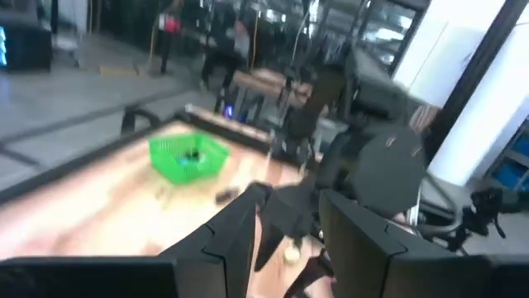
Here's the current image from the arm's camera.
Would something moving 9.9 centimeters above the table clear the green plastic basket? Yep
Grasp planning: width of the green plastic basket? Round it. ~16 centimeters
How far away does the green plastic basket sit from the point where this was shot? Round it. ~59 centimeters
